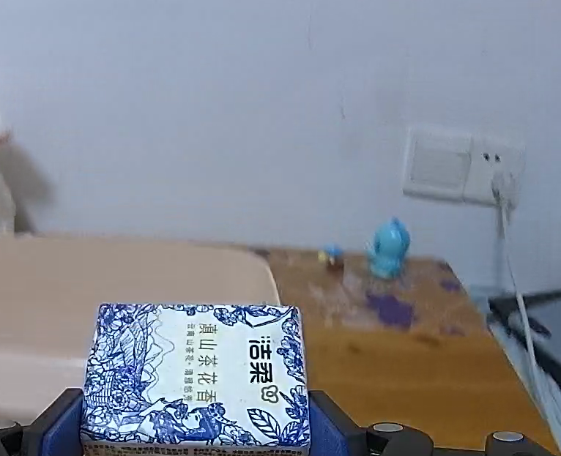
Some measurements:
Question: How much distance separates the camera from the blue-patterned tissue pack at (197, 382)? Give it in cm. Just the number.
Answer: 13.0

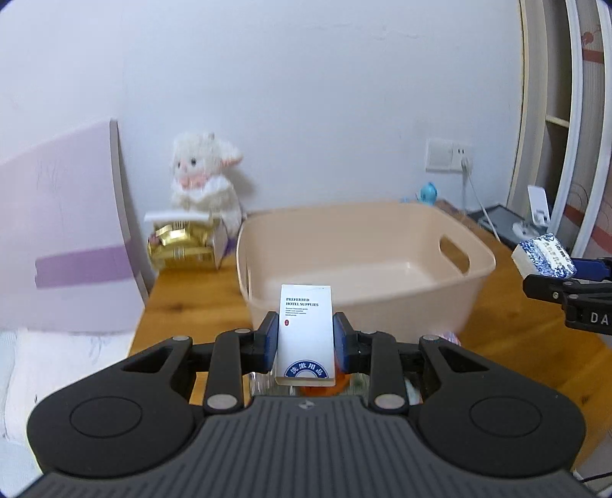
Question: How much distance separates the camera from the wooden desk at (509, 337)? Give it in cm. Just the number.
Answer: 31.9

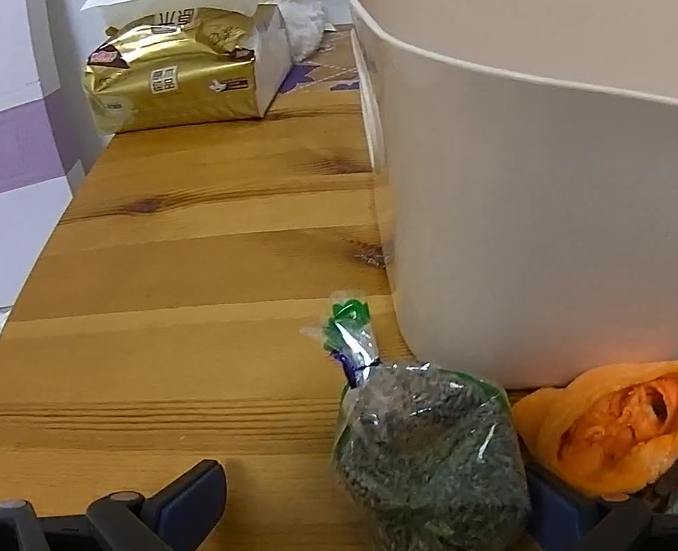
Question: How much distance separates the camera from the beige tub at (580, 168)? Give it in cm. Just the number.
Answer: 9.7

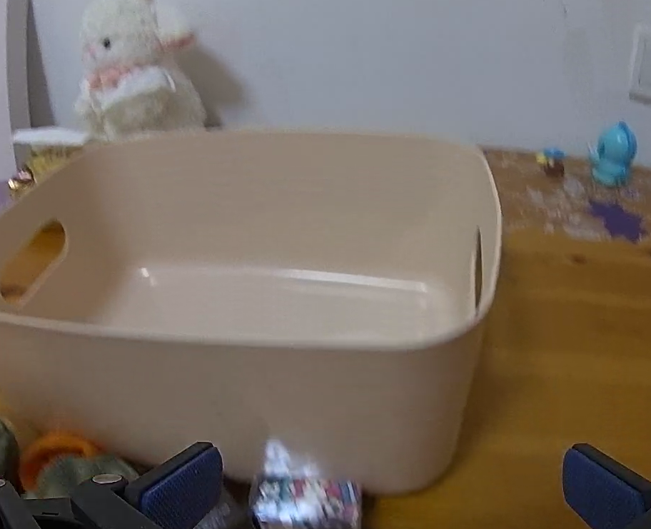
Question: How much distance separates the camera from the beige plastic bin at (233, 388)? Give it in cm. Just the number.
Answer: 19.7

